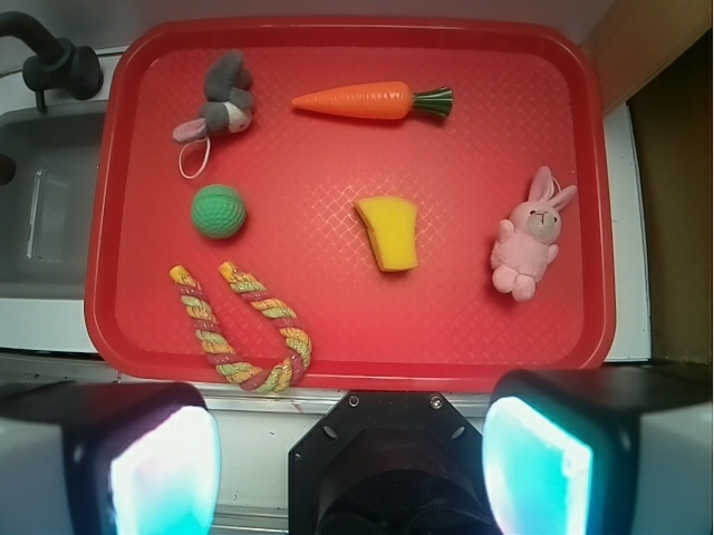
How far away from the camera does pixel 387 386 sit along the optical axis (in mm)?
269

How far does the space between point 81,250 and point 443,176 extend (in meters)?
0.305

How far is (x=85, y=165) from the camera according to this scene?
0.996ft

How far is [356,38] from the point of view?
30.3 centimetres

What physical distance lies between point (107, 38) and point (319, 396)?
0.366 m

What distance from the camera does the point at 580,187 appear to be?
0.292 m

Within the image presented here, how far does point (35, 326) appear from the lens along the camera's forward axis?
0.292 meters

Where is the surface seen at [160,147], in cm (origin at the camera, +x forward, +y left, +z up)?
(30.0, 14.9, 10.5)

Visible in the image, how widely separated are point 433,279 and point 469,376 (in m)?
0.077

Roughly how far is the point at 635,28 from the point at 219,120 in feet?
1.032

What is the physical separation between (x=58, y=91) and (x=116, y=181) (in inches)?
4.66

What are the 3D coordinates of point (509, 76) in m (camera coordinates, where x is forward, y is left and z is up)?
(0.304, -0.146, 0.168)

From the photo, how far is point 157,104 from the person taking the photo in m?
0.304

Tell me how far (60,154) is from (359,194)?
265mm

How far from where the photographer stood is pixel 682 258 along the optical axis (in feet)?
0.881

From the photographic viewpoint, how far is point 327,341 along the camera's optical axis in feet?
0.927

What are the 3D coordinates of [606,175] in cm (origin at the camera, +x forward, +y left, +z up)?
(28.3, -21.5, 7.9)

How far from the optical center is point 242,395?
0.926 feet
